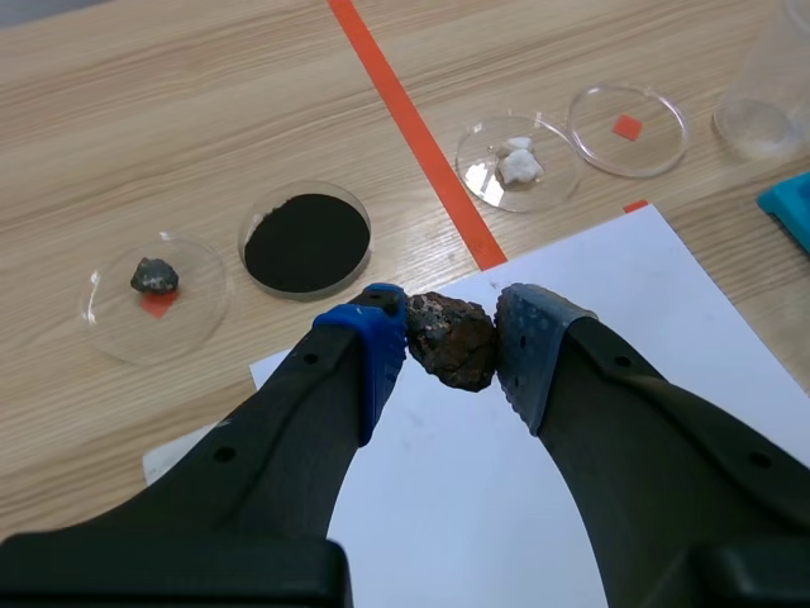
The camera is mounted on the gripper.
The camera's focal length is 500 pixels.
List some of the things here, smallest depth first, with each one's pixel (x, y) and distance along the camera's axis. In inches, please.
- white paper sheet: [162, 459], 10.3 in
- white paper sheet: [451, 500], 10.5 in
- dark gray rock: [156, 276], 12.0 in
- clear petri dish: [125, 324], 12.2 in
- orange square sticker: [157, 305], 12.4 in
- black powder: [310, 242], 13.1 in
- orange tape strip: [485, 250], 13.1 in
- clear plastic cup: [765, 112], 13.5 in
- white rock: [520, 165], 13.7 in
- white rock: [511, 145], 14.1 in
- clear petri dish: [476, 160], 14.4 in
- clear petri dish: [625, 131], 15.0 in
- orange square sticker: [628, 127], 15.0 in

